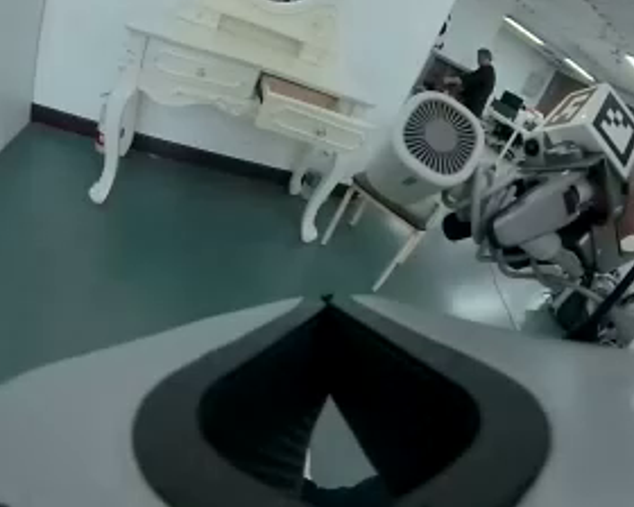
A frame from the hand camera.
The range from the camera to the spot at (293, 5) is 127 cm.
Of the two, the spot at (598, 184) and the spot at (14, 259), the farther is the spot at (14, 259).
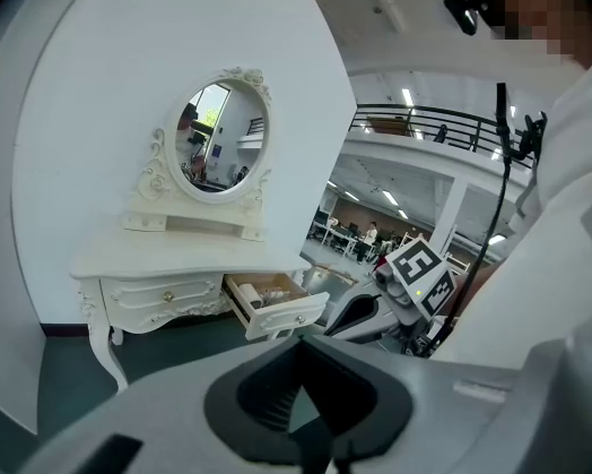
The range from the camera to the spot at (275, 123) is 92 cm.
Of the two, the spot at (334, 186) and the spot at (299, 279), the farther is the spot at (334, 186).
